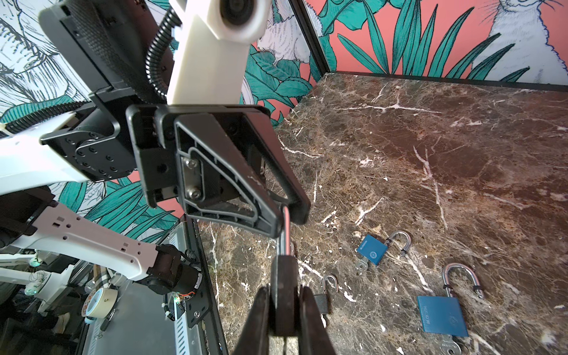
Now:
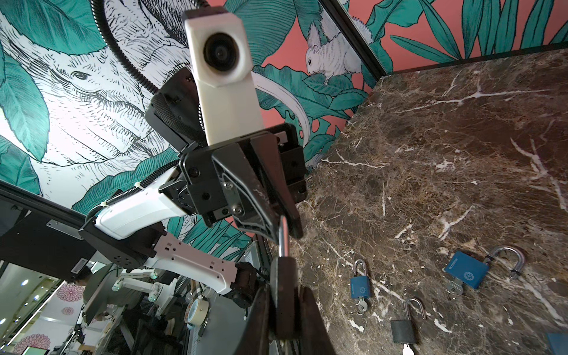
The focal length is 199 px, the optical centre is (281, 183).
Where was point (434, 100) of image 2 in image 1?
[365, 104]
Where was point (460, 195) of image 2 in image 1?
[374, 188]
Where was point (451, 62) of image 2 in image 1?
[381, 74]
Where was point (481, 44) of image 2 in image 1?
[403, 64]
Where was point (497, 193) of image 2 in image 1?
[400, 189]
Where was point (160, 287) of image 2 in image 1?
[45, 276]
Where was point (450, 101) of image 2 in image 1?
[377, 107]
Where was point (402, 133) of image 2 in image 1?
[337, 129]
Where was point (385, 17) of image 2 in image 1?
[336, 14]
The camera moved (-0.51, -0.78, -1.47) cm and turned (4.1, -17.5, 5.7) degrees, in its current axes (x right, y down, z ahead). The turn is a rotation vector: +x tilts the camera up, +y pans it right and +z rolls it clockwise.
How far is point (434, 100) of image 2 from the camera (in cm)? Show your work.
In image 1: (365, 104)
Lens distortion: small
Corrected for the turn = (365, 104) rotated by (-4.1, 17.5, -5.7) degrees = (436, 94)
Disparity in y = 94 - 100 = -6 px, too small to triangulate
Estimated depth ≈ 48.5 cm
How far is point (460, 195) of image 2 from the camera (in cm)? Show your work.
In image 1: (374, 188)
Lens distortion: small
Corrected for the turn = (374, 188) rotated by (-4.1, 17.5, -5.7) degrees = (465, 190)
Disparity in x = 465 - 460 = 5 px, too small to triangulate
Estimated depth ≈ 34.2 cm
